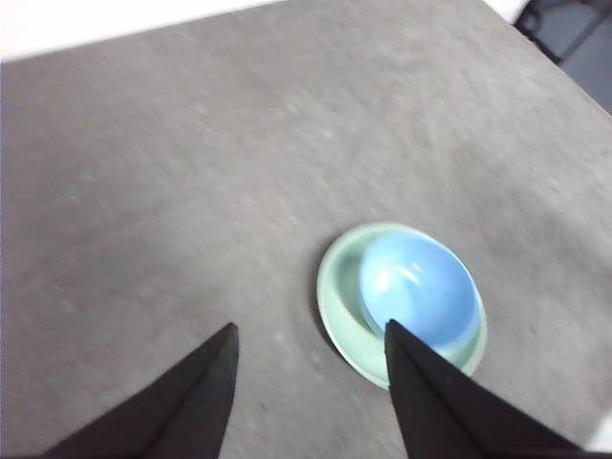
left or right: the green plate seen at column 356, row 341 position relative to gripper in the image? Right
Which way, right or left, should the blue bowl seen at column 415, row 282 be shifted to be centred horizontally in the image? Left
